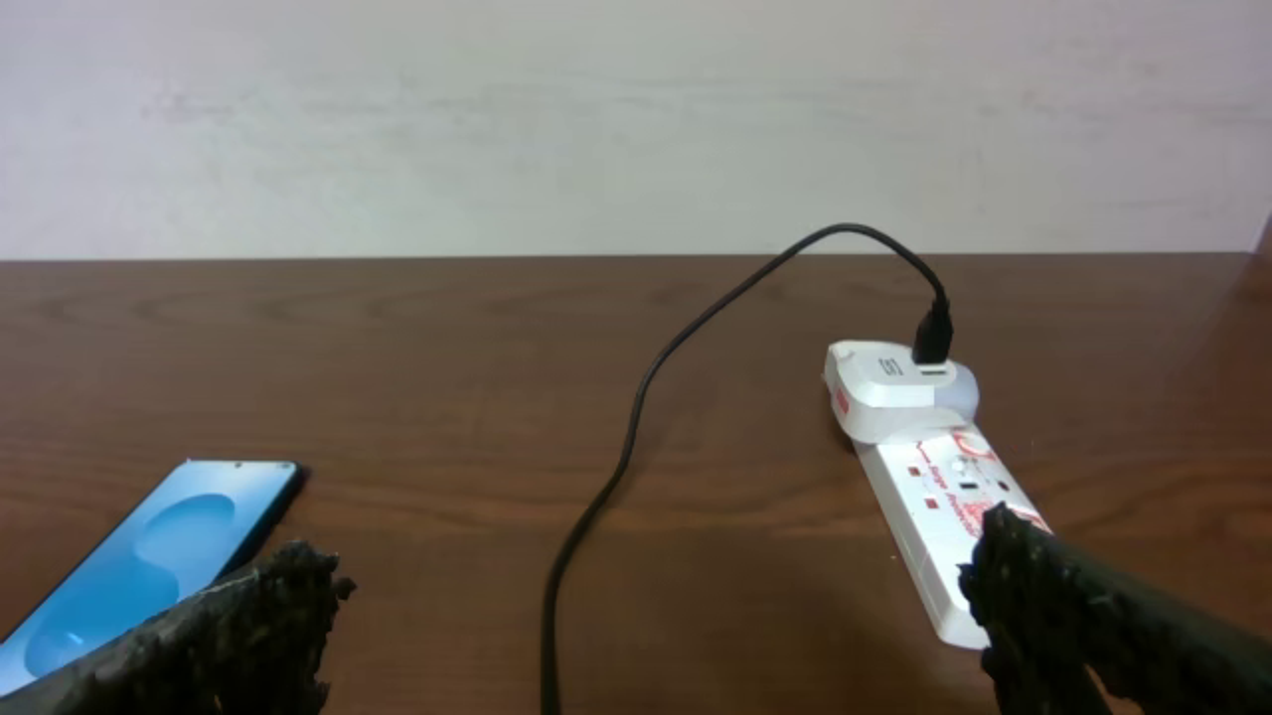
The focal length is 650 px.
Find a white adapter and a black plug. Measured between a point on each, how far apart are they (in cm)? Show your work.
White adapter: pixel (903, 404), depth: about 32.1 cm
Black plug: pixel (935, 336), depth: about 33.0 cm
Difference in the image plane: about 3.9 cm
Depth difference = 33.0 - 32.1 = 0.9 cm
Straight-line distance = sqrt(difference in the image plane^2 + depth difference^2) = sqrt(3.9^2 + 0.9^2) = 4.0 cm
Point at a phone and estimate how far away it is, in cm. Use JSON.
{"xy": [195, 527], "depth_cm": 31.4}
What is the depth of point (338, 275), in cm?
58.8
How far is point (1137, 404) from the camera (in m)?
0.399
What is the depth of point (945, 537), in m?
0.281
